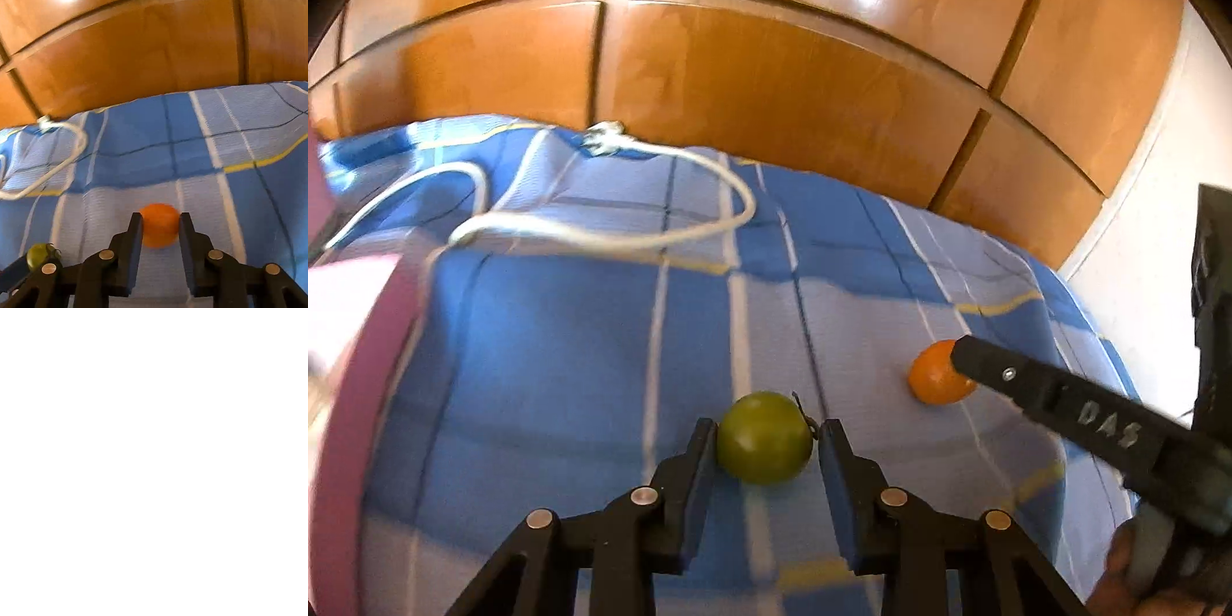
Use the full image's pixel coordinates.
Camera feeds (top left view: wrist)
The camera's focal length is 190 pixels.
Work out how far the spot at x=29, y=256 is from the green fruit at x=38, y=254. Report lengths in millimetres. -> 12 mm.
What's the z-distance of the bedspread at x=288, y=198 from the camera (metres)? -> 0.120 m.
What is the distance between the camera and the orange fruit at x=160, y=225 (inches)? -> 4.7 in.
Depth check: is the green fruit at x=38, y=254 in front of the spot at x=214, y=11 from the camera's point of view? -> Yes.
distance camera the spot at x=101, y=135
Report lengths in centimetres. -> 24.9 cm.
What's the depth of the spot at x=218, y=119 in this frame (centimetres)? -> 21.9 cm.
